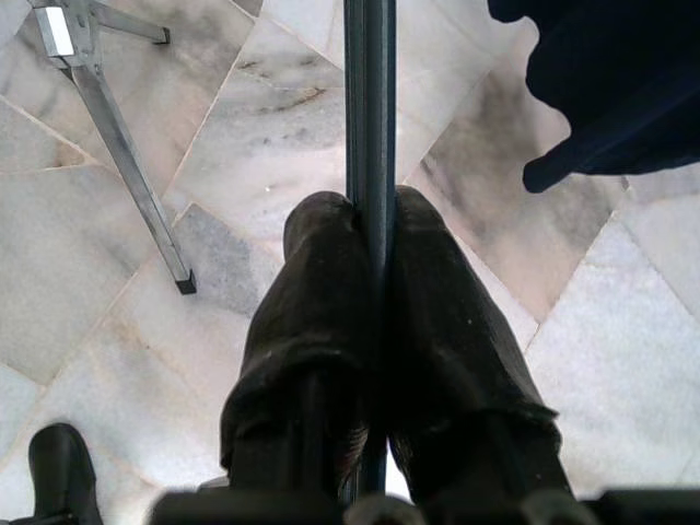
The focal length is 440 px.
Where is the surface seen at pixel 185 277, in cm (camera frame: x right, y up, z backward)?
(-23.4, -3.0, -63.2)

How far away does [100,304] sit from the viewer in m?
0.652

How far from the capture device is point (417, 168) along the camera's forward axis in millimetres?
731

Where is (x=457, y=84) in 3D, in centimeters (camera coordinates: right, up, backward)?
(18.5, 29.4, -75.7)

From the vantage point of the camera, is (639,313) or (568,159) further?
(639,313)

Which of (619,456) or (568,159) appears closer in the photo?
(568,159)

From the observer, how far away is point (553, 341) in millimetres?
730

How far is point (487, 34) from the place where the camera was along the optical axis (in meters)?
0.775

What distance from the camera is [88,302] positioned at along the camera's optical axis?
2.135 feet

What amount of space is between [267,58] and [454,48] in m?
0.321

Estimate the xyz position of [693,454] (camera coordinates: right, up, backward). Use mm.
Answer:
(574, -330, -736)

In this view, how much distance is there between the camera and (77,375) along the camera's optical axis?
63.6 cm

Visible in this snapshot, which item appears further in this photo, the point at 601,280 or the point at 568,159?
the point at 601,280

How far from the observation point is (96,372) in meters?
0.639

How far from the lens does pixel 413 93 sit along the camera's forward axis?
0.746m

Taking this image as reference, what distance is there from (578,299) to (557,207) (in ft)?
0.523

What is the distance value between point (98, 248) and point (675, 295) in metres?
0.950

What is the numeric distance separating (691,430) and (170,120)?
996mm

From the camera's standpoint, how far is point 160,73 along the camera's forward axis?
2.310 ft

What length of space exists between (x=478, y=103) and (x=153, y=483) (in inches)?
30.78

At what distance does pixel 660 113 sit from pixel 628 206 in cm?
37.8
